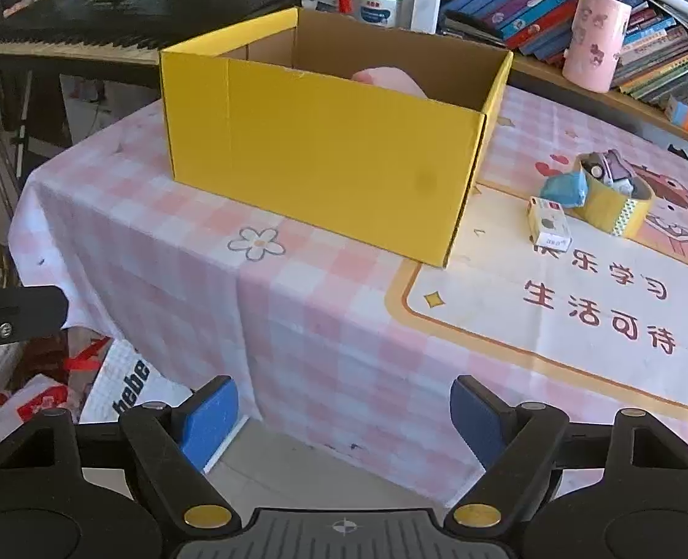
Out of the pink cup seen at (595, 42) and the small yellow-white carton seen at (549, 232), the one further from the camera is the pink cup.
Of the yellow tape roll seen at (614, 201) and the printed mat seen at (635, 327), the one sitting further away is the yellow tape roll.
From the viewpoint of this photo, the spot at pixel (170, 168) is 38.1 cm away.
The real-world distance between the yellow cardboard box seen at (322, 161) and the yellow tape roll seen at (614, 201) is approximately 26.6 cm.
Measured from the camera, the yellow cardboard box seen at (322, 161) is 29.4 cm away.
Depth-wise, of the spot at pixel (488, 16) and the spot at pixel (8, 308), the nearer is the spot at pixel (8, 308).
